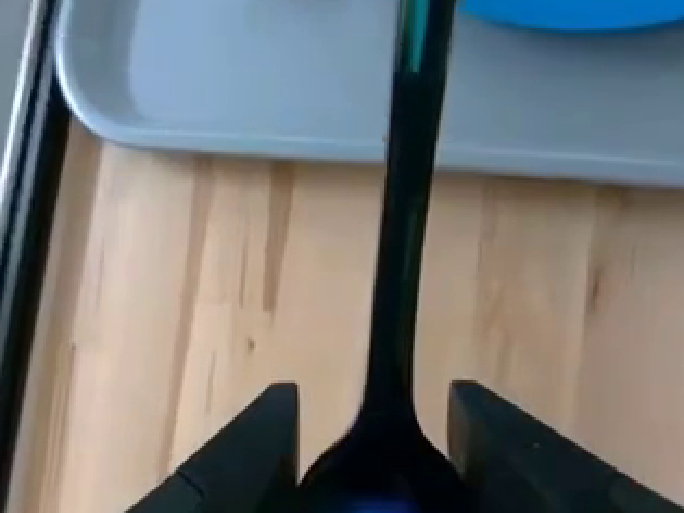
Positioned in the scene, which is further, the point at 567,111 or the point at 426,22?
the point at 567,111

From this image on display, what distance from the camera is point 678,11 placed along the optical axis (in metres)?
0.27

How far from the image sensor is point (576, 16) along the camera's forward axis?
28.8 cm

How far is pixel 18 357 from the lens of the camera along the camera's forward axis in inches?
14.48

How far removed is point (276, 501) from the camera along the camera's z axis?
0.07 m

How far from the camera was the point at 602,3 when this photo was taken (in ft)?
0.95

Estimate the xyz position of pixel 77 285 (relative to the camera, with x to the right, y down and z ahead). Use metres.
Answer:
(-0.141, 0.016, 0.369)

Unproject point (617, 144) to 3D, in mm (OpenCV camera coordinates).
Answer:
(110, -44, 288)

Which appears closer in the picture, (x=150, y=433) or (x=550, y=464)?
(x=550, y=464)

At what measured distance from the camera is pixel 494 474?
0.08 metres

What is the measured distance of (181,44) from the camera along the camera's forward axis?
0.37 metres

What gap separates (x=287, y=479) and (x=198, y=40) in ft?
1.07

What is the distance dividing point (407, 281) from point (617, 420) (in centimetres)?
21.2

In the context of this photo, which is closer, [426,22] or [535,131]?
[426,22]

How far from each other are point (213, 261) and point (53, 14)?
0.18 metres

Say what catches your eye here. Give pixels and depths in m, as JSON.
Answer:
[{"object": "fork", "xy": [411, 157], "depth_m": 0.089}]

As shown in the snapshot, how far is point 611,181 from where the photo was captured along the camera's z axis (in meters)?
0.27

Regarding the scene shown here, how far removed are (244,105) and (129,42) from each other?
0.09 metres
